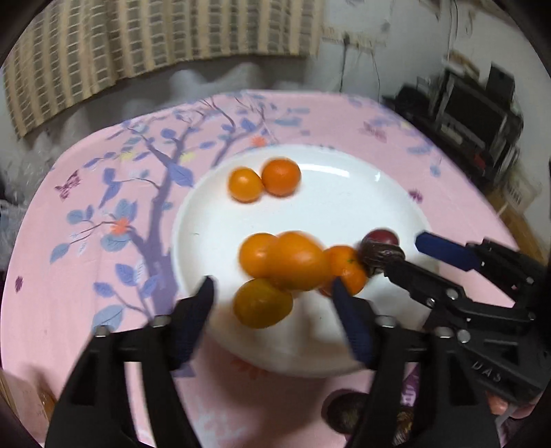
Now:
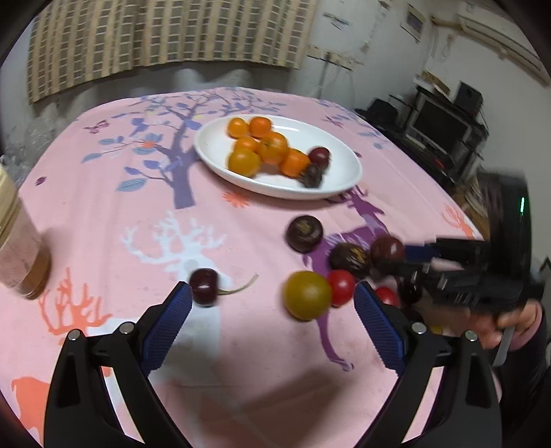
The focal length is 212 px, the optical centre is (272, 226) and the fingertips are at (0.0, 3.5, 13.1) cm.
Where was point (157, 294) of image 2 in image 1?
out of view
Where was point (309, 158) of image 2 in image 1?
[366, 262]
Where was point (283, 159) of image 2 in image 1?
[324, 280]
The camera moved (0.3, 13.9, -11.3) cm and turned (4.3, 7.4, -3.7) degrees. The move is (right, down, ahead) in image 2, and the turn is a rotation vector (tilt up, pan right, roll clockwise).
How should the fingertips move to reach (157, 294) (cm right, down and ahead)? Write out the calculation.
Match in image 1: out of view, so can't triangulate
Depth ≈ 14.8 cm
Right of the camera ≈ -9.3 cm
Down from the camera ≈ 5.5 cm
Offset = (right, down, depth) - fingertips = (-9.3, 5.5, 14.8) - (0.0, 3.5, 13.1) = (-9.3, 2.0, 1.7) cm
Between the fingers? no
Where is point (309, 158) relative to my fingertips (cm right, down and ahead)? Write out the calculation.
Match in image 1: (366, 262)
Lens distortion: small
Corrected for the turn = (366, 262) rotated by (-4.3, -7.4, 3.7) degrees = (333, 282)
Disparity in y = 282 - 158 = 124 px
Pixels from centre = 282 - 226 = 56 px
Depth = (focal length · move down - pixels from centre · move ahead) / disparity = (212 · 13.9 - 56 · (-11.3)) / 124 = (2946.8 - (-632.8)) / 124 = 3579.6 / 124 = 28.9 cm
Right of the camera ≈ 5.3 cm
Down from the camera ≈ -9.7 cm
Offset = (right, down, depth) - fingertips = (5.3, -9.7, 28.9) - (0.0, 3.5, 13.1) = (5.3, -13.2, 15.8) cm
Between the fingers? no
